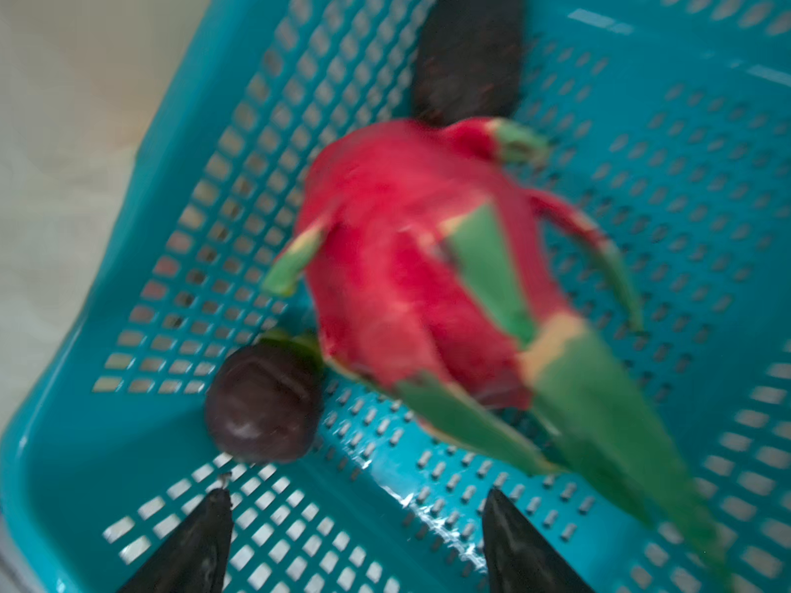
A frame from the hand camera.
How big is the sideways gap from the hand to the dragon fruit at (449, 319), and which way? Right by 0.024 meters
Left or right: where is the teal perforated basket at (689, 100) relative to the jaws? Right
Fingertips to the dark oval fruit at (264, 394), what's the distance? 0.078 meters
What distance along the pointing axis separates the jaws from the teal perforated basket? 0.118 meters
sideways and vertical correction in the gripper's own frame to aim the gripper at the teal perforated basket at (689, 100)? Right by 0.151 meters / up by 0.101 meters
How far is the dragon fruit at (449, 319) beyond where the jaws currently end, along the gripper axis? 0.021 meters
